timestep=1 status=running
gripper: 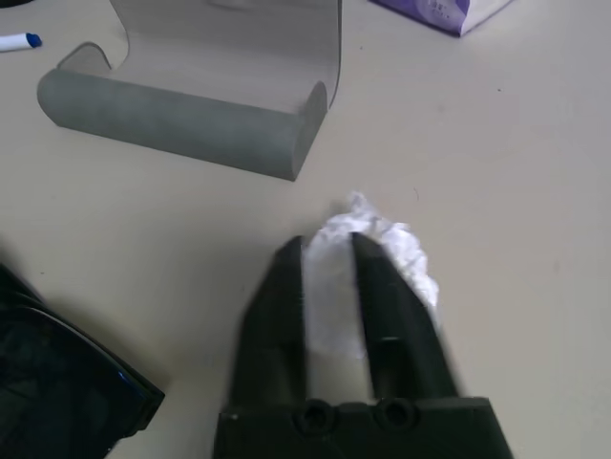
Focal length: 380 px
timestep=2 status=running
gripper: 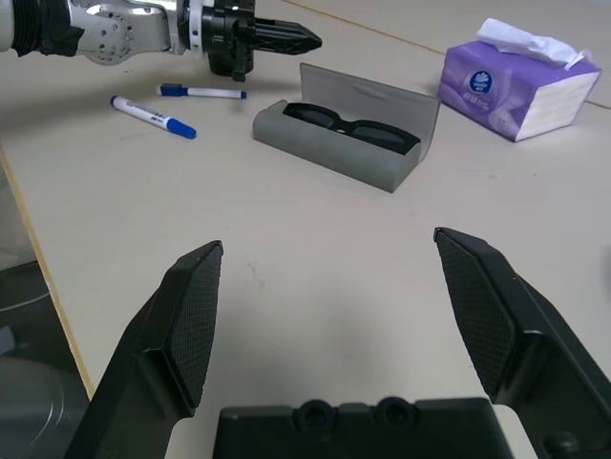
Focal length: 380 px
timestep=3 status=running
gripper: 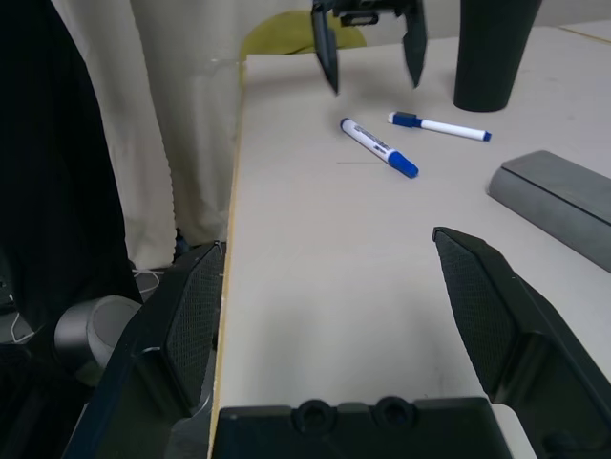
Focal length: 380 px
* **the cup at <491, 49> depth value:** 39.4 cm
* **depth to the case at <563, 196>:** 24.8 cm
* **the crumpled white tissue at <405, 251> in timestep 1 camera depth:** 13.8 cm
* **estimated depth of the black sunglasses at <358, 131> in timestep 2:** 34.9 cm
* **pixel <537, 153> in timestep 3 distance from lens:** 29.2 cm
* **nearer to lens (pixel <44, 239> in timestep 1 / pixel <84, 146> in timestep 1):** pixel <44, 239> in timestep 1
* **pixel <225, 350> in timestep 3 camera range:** 20.4 cm
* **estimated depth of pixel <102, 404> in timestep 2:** 6.9 cm
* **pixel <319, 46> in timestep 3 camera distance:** 32.9 cm
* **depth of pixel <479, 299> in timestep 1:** 15.0 cm
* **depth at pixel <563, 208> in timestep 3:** 24.5 cm
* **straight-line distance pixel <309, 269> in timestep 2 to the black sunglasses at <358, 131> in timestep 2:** 15.8 cm
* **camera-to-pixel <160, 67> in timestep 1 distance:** 25.5 cm
